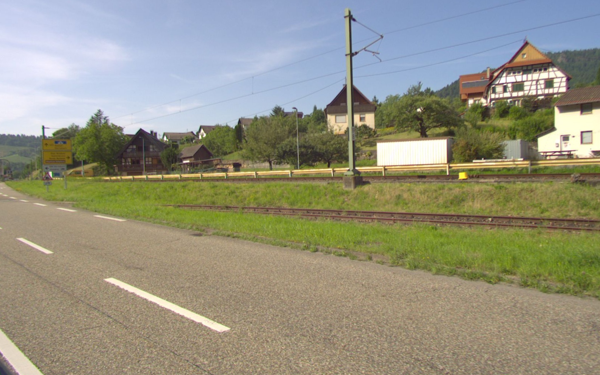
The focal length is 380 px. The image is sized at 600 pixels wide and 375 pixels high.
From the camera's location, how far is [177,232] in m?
10.9

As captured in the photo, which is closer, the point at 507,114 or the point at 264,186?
the point at 264,186

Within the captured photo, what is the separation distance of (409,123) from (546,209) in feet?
123

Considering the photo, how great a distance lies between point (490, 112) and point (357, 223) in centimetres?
5499

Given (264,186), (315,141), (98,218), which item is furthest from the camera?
(315,141)

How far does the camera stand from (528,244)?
24.0 ft

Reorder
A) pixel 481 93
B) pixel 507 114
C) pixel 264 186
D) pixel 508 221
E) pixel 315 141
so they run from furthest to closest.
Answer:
pixel 481 93
pixel 507 114
pixel 315 141
pixel 264 186
pixel 508 221

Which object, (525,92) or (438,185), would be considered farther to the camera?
(525,92)

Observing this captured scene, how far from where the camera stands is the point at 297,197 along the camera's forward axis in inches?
673

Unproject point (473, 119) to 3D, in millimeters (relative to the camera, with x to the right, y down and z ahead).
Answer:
(23036, -8799, 50587)

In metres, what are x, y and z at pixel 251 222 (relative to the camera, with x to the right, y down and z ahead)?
(-1.46, 1.00, 11.39)

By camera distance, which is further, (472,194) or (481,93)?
(481,93)

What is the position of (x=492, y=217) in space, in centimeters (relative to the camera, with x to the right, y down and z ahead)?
(556, 85, 1114)

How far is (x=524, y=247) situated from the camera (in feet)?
23.4

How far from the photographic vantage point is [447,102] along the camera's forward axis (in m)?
47.6

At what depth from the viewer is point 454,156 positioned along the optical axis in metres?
31.0

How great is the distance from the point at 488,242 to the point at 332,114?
6401 centimetres

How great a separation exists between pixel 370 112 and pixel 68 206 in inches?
2200

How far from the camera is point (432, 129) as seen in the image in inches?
1821

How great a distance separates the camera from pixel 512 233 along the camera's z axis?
871 centimetres

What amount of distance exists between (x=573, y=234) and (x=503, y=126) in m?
48.5

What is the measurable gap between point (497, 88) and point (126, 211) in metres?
63.4

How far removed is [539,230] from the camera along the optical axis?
870cm
